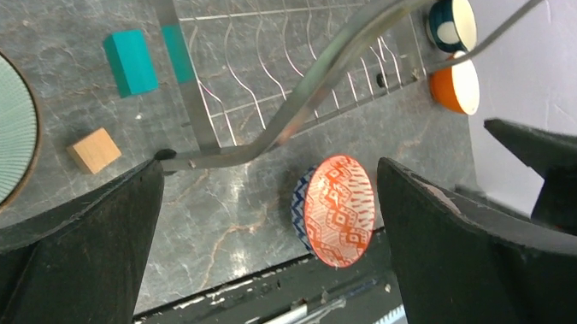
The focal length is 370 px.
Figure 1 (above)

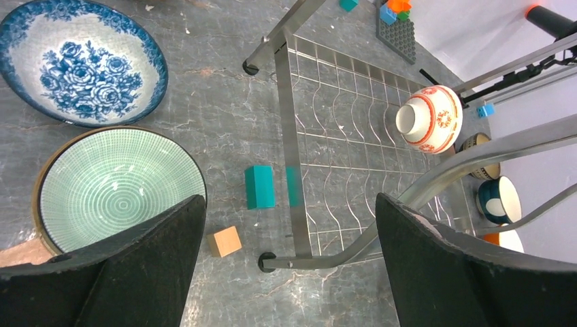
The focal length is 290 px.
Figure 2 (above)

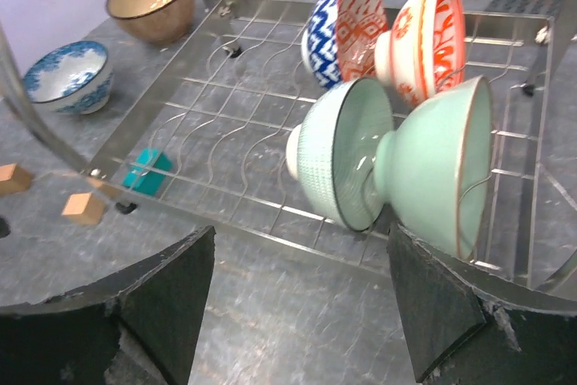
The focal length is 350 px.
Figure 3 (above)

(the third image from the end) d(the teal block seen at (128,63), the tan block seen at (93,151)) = 7 cm.
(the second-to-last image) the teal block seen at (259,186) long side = 5 cm.
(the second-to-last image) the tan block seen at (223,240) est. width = 3 cm.
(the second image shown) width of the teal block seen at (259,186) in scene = 3 cm.
